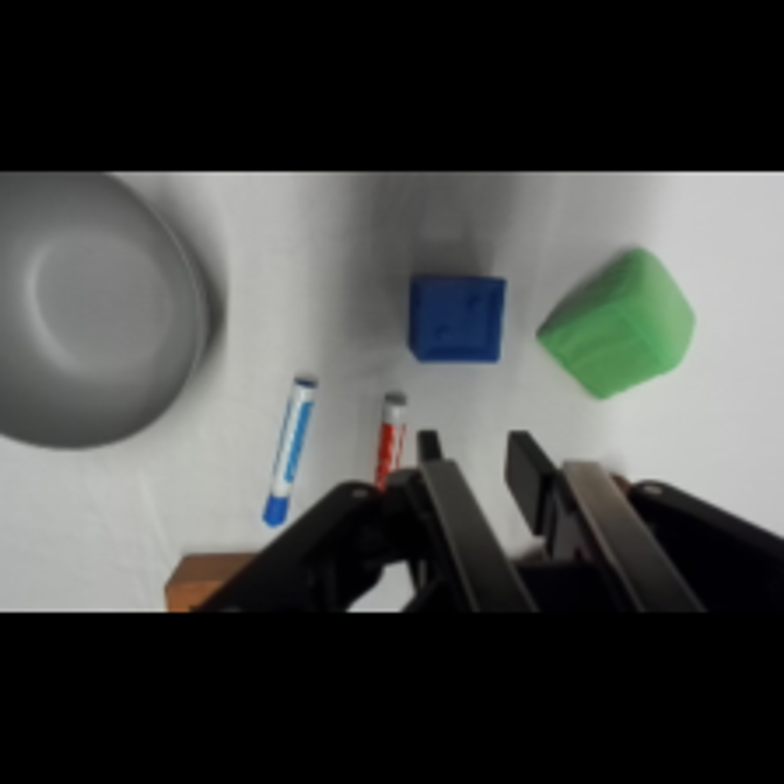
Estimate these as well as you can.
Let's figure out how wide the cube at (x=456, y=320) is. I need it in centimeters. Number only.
6.1

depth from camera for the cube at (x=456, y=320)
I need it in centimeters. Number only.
28.4

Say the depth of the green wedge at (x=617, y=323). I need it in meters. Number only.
0.305

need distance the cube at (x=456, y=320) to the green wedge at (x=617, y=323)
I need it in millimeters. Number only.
121

